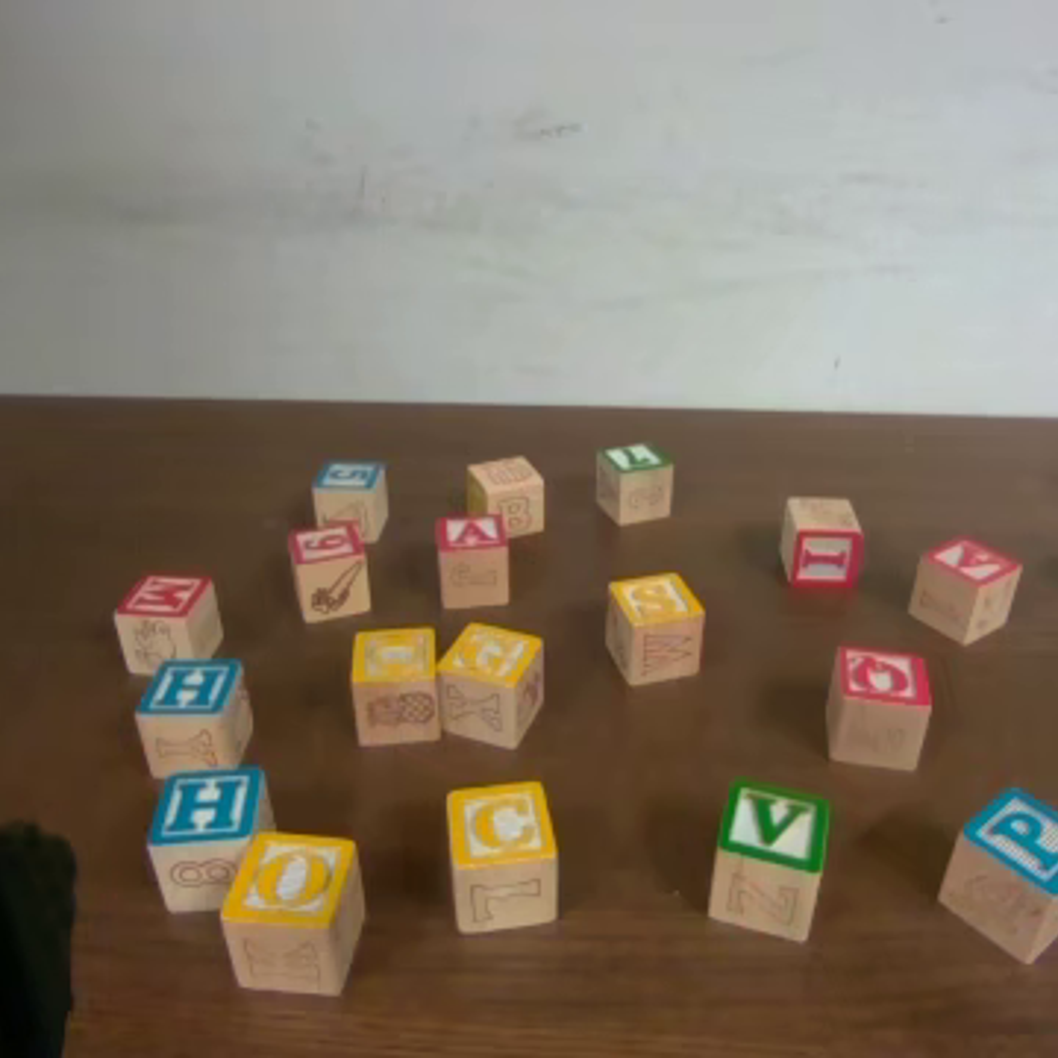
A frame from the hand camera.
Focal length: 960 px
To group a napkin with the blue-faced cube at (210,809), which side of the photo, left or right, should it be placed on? Left.
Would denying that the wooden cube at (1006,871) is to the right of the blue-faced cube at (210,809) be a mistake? Yes.
